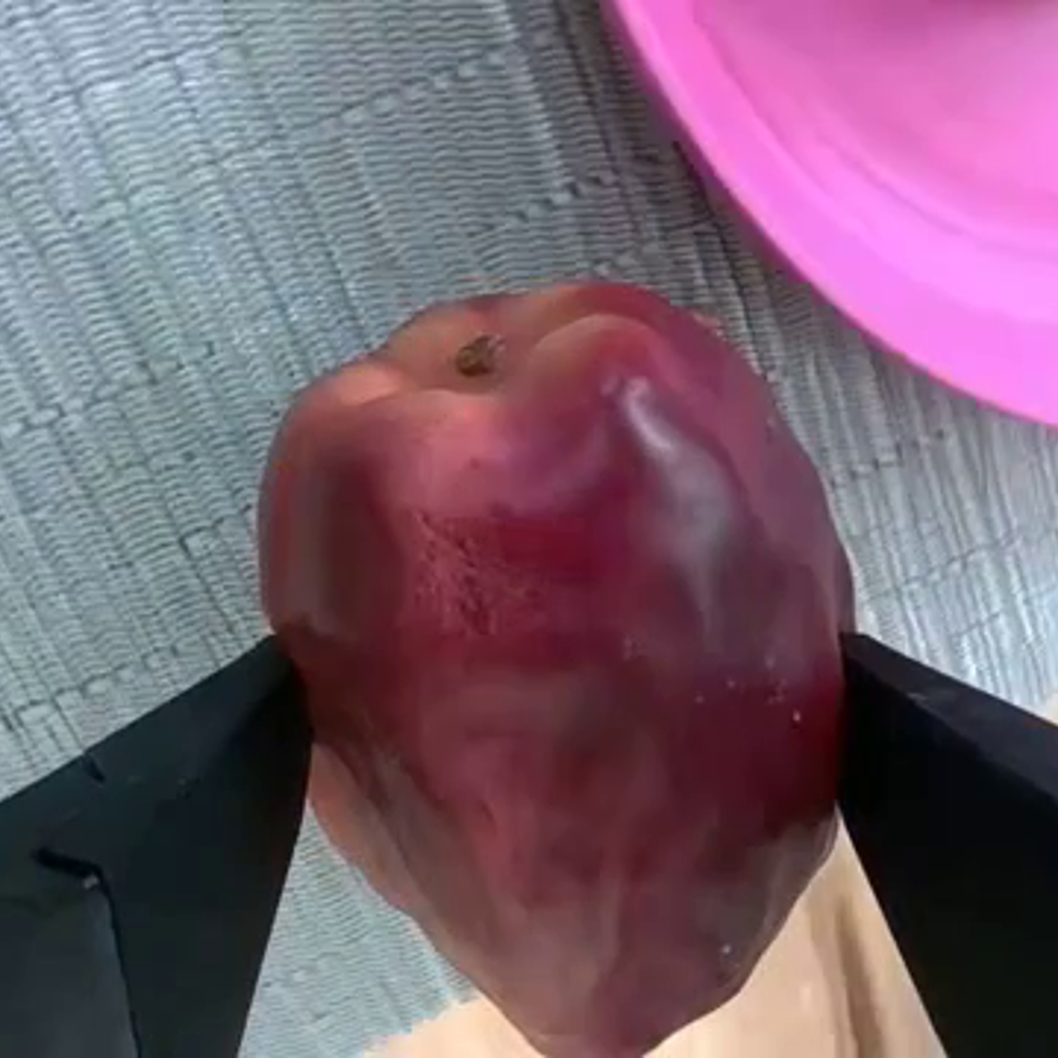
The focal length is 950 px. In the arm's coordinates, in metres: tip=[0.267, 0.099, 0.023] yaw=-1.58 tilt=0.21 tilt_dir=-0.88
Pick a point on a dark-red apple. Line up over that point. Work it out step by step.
Dark-red apple: pixel (559, 768)
Going straight down, the gripper lands at: (592, 691)
Offset right in the picture: about -0.010 m
Offset up in the picture: about 0.003 m
Picture right, in the arm's axes = (cos(yaw), sin(yaw)) = (cos(-1.58), sin(-1.58)) = (-0.009, -1.000)
Picture up, in the arm's axes = (-sin(yaw), cos(yaw)) = (1.000, -0.009)
Move = offset right * picture right + offset up * picture up = -0.010 * (-0.009, -1.000) + 0.003 * (1.000, -0.009) = (0.003, 0.010) m
Goal = tip + move = (0.267, 0.099) + (0.003, 0.010) = (0.270, 0.109) m
Length of the move = sqrt(0.003^2 + 0.010^2) = 0.010 m
Lined up already (within 0.02 m)? 0.010 < 0.02, so yes
